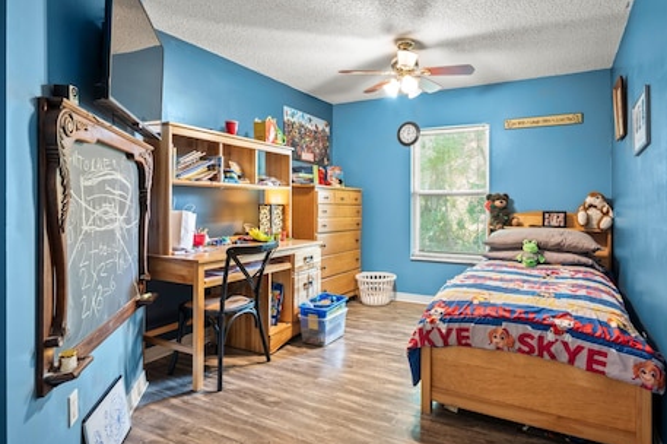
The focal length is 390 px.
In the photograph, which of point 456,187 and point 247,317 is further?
point 456,187

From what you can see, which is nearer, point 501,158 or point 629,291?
point 629,291

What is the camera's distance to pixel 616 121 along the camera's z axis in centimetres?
287

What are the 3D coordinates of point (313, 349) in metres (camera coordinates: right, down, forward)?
(-0.15, 1.05, 3.23)

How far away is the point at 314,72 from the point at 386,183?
1.63m

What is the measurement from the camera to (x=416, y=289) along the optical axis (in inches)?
184

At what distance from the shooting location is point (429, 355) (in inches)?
85.1

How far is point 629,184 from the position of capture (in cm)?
254

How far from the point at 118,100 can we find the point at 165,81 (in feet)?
4.85

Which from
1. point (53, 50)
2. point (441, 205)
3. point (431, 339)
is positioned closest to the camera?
point (53, 50)

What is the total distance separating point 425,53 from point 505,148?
1527mm

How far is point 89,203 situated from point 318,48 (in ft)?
7.72

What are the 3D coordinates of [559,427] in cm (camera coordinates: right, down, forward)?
(112, 101, 181)

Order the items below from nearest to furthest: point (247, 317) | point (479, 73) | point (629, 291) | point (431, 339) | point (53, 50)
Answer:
point (53, 50) < point (431, 339) < point (629, 291) < point (247, 317) < point (479, 73)

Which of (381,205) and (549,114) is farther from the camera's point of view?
(381,205)

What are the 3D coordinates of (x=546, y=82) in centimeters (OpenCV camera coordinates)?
(227, -148, 383)

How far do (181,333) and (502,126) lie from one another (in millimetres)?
3705

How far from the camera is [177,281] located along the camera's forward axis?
106 inches

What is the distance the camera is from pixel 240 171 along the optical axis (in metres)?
3.42

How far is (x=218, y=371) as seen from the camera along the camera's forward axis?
8.57ft

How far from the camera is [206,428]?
2170 mm

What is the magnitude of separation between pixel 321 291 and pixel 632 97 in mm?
3189

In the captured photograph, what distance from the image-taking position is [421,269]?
15.2 feet
